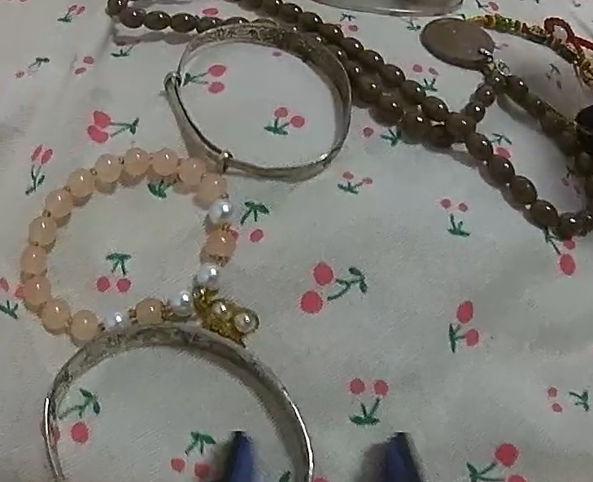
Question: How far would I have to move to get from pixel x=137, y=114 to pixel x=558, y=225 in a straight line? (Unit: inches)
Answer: 4.8

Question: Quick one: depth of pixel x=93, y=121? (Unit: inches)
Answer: 5.1

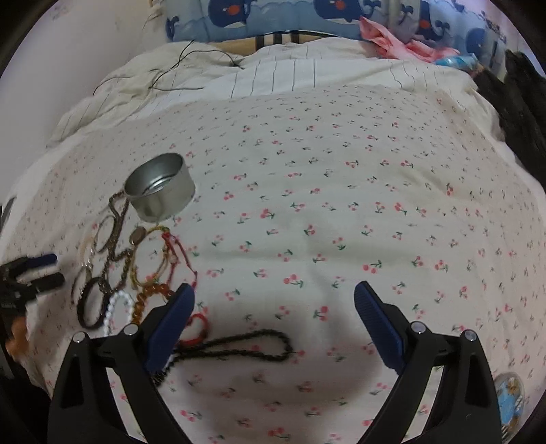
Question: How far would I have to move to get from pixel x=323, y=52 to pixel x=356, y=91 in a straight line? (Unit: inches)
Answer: 13.4

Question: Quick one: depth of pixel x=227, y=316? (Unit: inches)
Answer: 6.3

